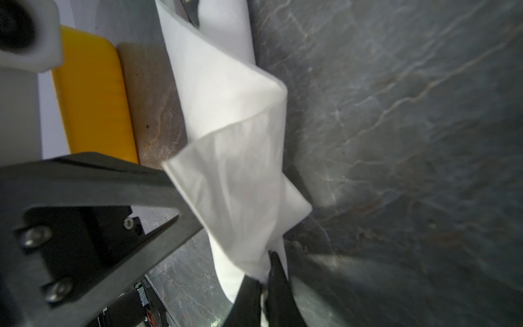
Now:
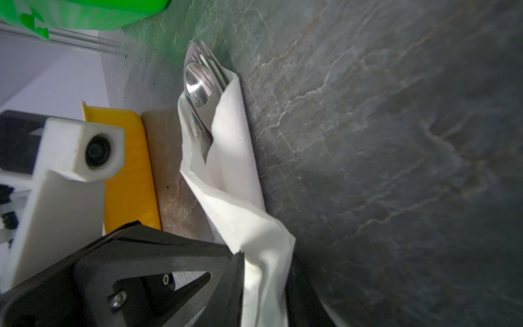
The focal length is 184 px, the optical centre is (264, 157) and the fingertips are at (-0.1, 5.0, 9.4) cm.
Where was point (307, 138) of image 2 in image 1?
[327, 10]
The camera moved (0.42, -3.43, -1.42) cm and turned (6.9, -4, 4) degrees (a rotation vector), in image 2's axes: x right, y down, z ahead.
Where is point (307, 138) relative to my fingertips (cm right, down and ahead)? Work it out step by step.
Match in image 1: (327, 10)
Lens distortion: small
With the camera's turn undone = (327, 10) rotated by (-6.9, 4, -4) degrees = (327, 36)
Parallax in y = 36 - 138 = -102 px
Pixels from centre = 36 - 157 = -121 px
Depth = (focal length · move down - pixels from centre · move ahead) / parallax = (184 · (-3.43) - (-121) · (-1.42)) / (-102) = (-631.12 - 171.82) / (-102) = -802.94 / (-102) = 7.9 cm
Right of the camera = (x - centre x) · depth / focal length = (307 - 264) · 7.9 / 184 = 1.8 cm
Down from the camera = (y - centre y) · depth / focal length = (138 - 157) · 7.9 / 184 = -0.8 cm
Offset = (right, down, depth) - fingertips = (1.8, -0.8, 7.9) - (-0.1, 5.0, 9.4) = (1.9, -5.8, -1.5) cm
Is that point where the fingertips would close? no
